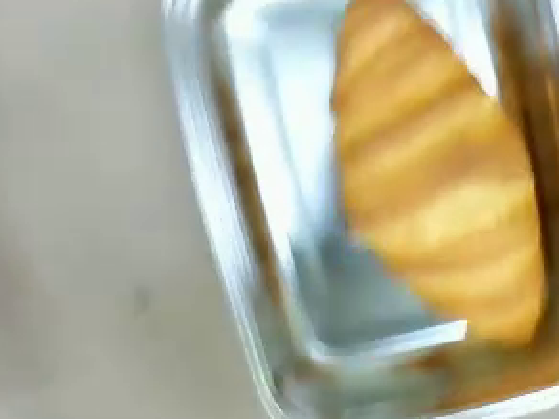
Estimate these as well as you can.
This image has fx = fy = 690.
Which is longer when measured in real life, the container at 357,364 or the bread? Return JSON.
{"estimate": "container"}
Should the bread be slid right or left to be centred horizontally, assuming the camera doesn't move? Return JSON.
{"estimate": "left"}
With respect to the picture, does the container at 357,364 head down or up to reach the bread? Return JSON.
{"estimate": "up"}
